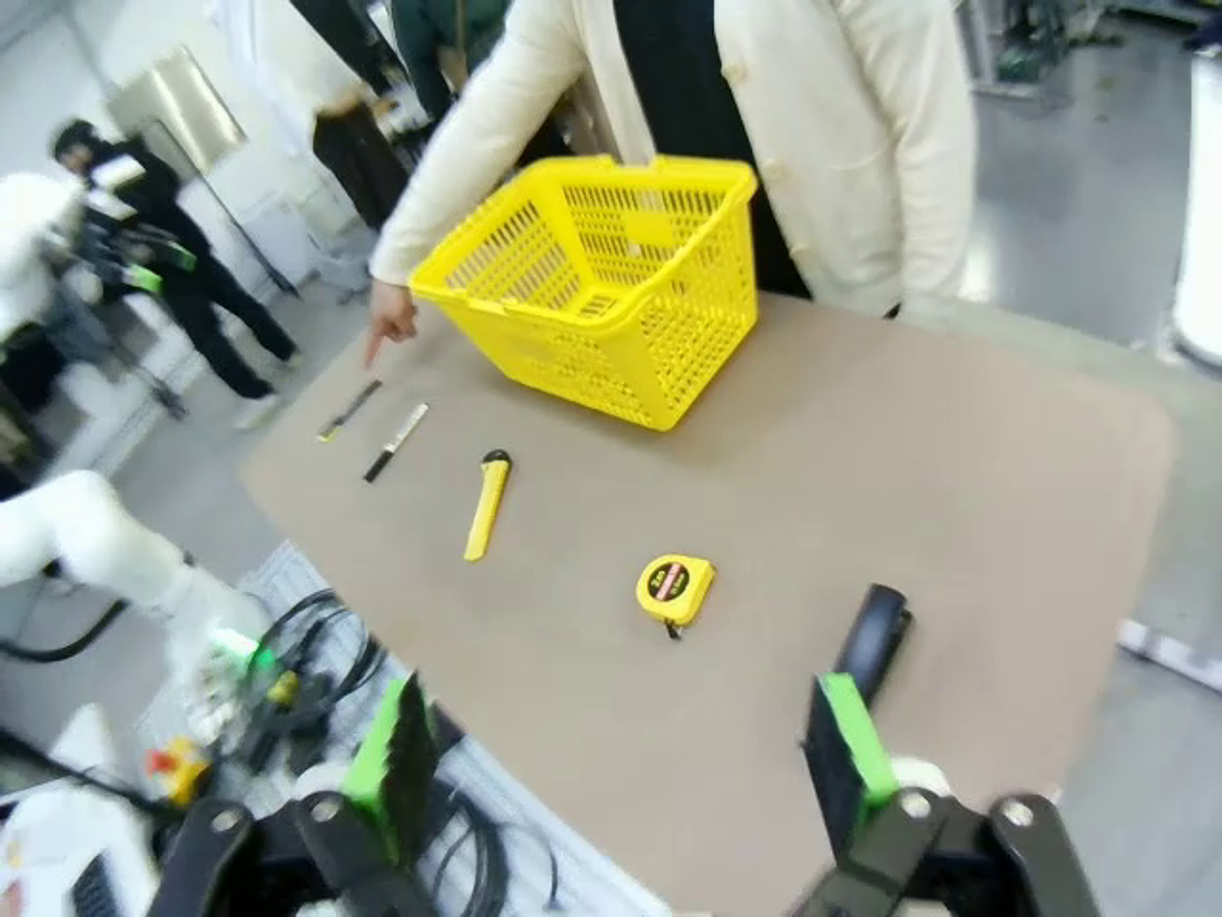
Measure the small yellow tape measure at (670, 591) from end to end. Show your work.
Actual size ≈ 6.0 cm
Edge pixels: (658, 620), (685, 557)
Apparent size = √((685 − 658)² + (620 − 557)²) = 69 px
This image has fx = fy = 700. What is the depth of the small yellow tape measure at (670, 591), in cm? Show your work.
Depth = focal length × actual size ÷ apparent size = 700 × 6.0 ÷ 69 = 60.9 cm
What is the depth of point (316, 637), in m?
0.83
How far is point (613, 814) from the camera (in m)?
0.53
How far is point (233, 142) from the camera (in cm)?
338.1
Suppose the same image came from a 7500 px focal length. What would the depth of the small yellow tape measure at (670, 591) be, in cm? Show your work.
Depth = focal length × actual size ÷ apparent size = 7500 × 6.0 ÷ 69 = 652.2 cm
